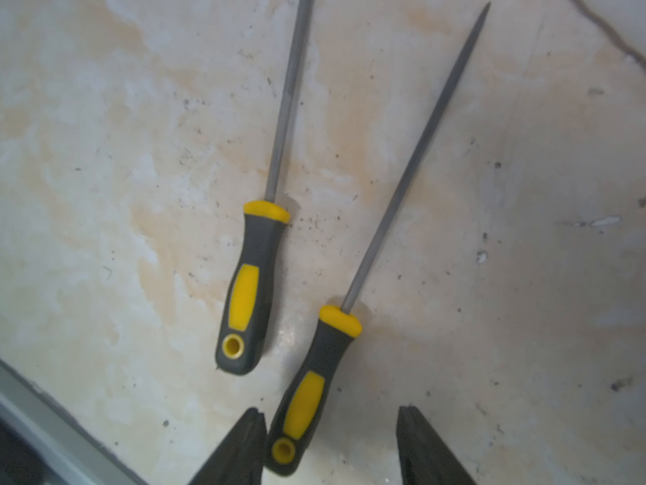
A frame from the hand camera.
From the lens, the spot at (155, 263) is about 11.8cm away.
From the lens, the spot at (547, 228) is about 9.4cm away.
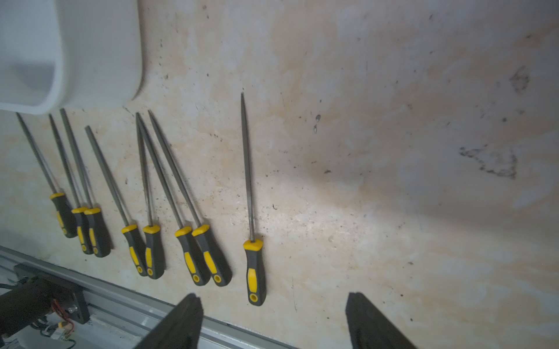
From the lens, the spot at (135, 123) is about 19.6cm away.
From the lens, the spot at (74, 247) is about 30.8cm away.
